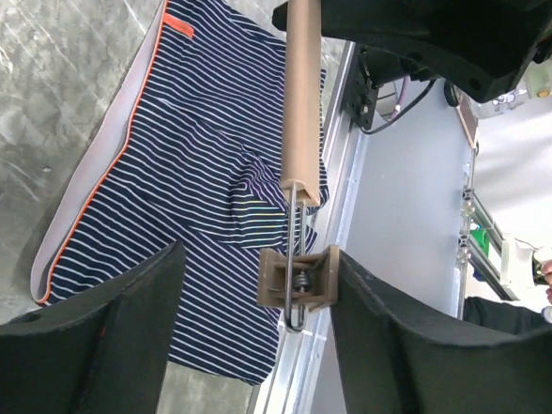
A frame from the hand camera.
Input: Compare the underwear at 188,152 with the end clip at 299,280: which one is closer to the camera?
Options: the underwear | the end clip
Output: the end clip
